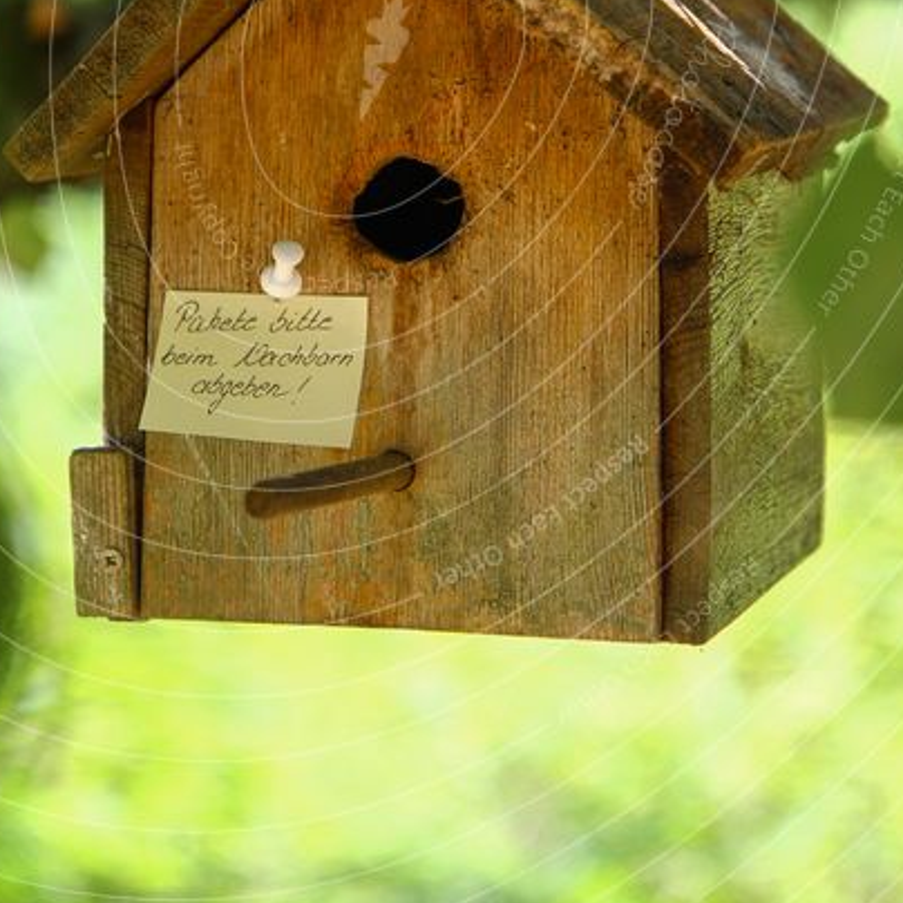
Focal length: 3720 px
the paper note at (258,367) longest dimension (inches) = 2.2
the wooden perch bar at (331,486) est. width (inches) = 0.4
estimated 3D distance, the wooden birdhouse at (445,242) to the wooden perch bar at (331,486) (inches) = 2.9
